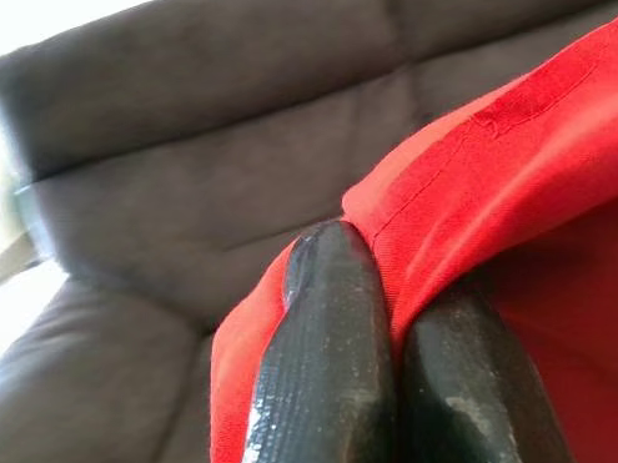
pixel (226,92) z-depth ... 79.9 cm
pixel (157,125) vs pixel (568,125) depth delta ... 75.8 cm
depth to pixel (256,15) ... 76.6 cm
